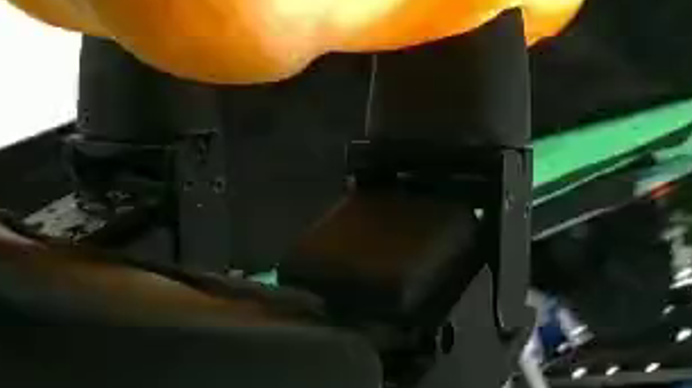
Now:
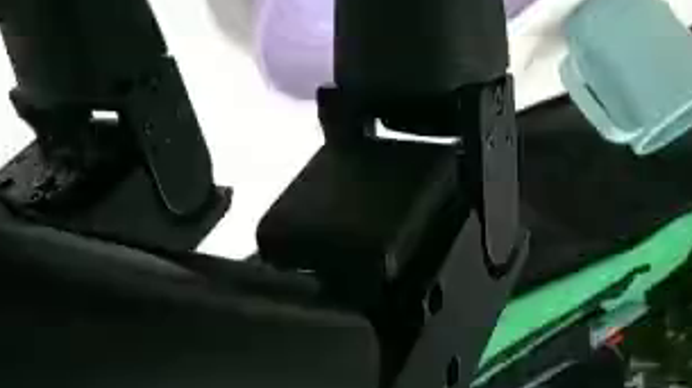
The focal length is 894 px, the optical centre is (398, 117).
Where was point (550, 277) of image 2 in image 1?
[605, 116]
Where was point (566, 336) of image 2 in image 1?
[611, 181]
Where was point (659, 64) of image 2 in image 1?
out of view
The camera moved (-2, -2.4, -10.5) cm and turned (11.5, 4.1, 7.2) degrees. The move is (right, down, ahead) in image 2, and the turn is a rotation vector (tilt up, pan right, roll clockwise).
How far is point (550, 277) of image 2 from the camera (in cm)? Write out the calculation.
Same point in image 1: (605, 116)
Lens distortion: small
With the camera's turn undone = (605, 116) rotated by (-11.5, -4.1, -7.2) degrees = (551, 274)
Shift in y = 274 - 277 = -3 px, too small to triangulate
Depth by eye: about 100.9 cm
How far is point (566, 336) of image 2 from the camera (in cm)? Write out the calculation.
Same point in image 1: (611, 181)
Lens distortion: small
With the camera's turn undone = (611, 181) rotated by (-11.5, -4.1, -7.2) degrees = (568, 340)
Shift in y = 340 - 336 = 4 px, too small to triangulate
Depth by eye: about 145.4 cm
